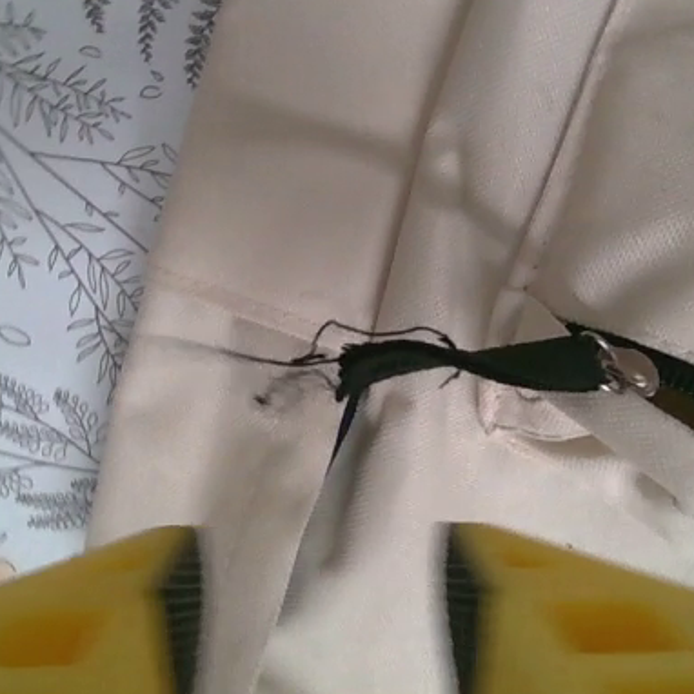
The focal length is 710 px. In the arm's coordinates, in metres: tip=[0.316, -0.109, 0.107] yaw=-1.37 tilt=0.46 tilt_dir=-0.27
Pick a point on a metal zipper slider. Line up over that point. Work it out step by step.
Metal zipper slider: pixel (627, 367)
Spot straight below the gripper: (253, 436)
Gap right in the image ≈ 0.062 m
Gap up in the image ≈ 0.019 m
Image right, in the arm's axes = (cos(yaw), sin(yaw)) = (cos(-1.37), sin(-1.37)) = (0.199, -0.980)
Image up, in the arm's axes = (-sin(yaw), cos(yaw)) = (0.980, 0.199)
Move = gap right × image right + gap up × image up = 0.062 × (0.199, -0.980) + 0.019 × (0.980, 0.199) = (0.031, -0.057) m
New position = tip + move = (0.316, -0.109) + (0.031, -0.057) = (0.347, -0.166) m
Length of the move = √(0.031² + (-0.057)²) = 0.065 m
Already lined up (within 0.02 m)? 0.065 ≥ 0.02, so no
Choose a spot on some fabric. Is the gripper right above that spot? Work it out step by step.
Fabric: pixel (511, 97)
Spot straight below the gripper: (253, 436)
Gap right in the image ≈ 0.053 m
Gap up in the image ≈ 0.073 m
Image right, in the arm's axes = (cos(yaw), sin(yaw)) = (cos(-1.37), sin(-1.37)) = (0.199, -0.980)
Image up, in the arm's axes = (-sin(yaw), cos(yaw)) = (0.980, 0.199)
Move = gap right × image right + gap up × image up = 0.053 × (0.199, -0.980) + 0.073 × (0.980, 0.199) = (0.082, -0.037) m
New position = tip + move = (0.316, -0.109) + (0.082, -0.037) = (0.398, -0.146) m
Length of the move = √(0.082² + (-0.037)²) = 0.090 m
Lined up (within 0.02 m)? 0.090 ≥ 0.02, so no
